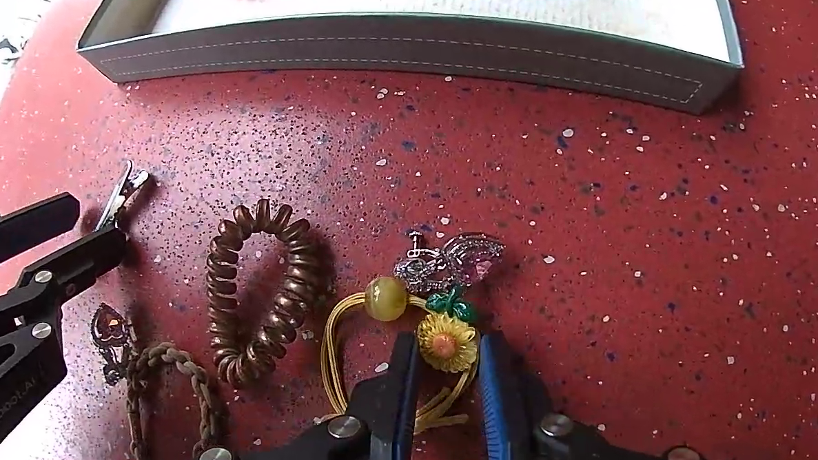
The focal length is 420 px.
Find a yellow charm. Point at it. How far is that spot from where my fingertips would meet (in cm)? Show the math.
Where the fingertips would meet: at (450, 356), depth ≈ 12.9 cm
Yellow charm: at (448, 342), depth ≈ 12.1 cm
Forward = object depth - fingertip depth = 12.1 - 12.9 = -0.8 cm
Right of the fingertips ≈ -0.1 cm
Down from the fingertips ≈ -0.6 cm
Straight-line distance = √(forward² + right² + down²) = √((-0.8)² + (-0.1)² + (-0.6)²) = 1.0 cm
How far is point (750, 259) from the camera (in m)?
0.130
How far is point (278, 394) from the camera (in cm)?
12.7
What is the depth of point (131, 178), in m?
0.149
